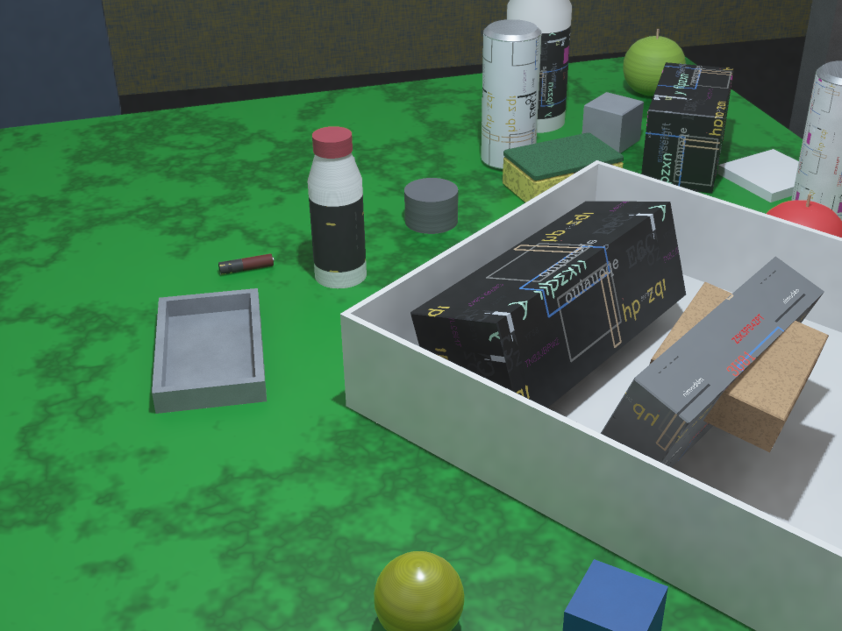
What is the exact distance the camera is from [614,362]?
0.77m

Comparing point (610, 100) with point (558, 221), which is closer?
point (558, 221)

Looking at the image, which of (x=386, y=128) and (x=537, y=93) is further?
(x=386, y=128)

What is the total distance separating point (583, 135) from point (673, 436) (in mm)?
497

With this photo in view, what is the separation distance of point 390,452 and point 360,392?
49 millimetres

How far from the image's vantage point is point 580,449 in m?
0.60

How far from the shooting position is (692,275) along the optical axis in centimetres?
86.9

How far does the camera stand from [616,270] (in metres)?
0.74

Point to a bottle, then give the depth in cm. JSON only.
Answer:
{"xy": [336, 210], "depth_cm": 83.1}

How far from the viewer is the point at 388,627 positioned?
21.71 inches

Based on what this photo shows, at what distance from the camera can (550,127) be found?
44.16 inches

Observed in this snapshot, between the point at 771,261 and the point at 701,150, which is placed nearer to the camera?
the point at 771,261

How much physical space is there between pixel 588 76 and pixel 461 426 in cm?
70.2

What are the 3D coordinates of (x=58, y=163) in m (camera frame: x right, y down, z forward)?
(-0.359, -0.151, 1.075)

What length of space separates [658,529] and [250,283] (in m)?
0.42

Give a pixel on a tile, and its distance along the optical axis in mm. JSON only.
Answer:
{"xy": [763, 174], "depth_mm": 1011}

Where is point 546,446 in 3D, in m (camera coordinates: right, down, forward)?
(0.072, 0.075, 0.622)

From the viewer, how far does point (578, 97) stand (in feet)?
3.94

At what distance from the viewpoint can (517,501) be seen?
25.96 inches
